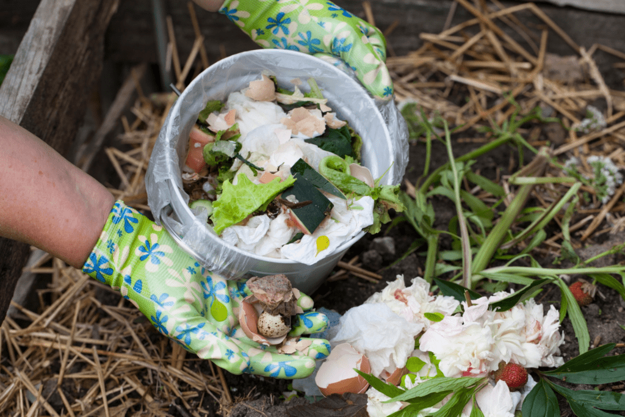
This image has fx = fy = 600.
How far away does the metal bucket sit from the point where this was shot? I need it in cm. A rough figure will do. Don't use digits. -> fifty-eight centimetres
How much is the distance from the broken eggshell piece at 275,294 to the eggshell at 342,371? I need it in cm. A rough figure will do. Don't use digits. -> nine centimetres
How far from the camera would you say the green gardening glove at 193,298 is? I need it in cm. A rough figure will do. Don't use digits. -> fifty centimetres
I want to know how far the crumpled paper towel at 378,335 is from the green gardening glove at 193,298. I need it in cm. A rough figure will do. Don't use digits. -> sixteen centimetres
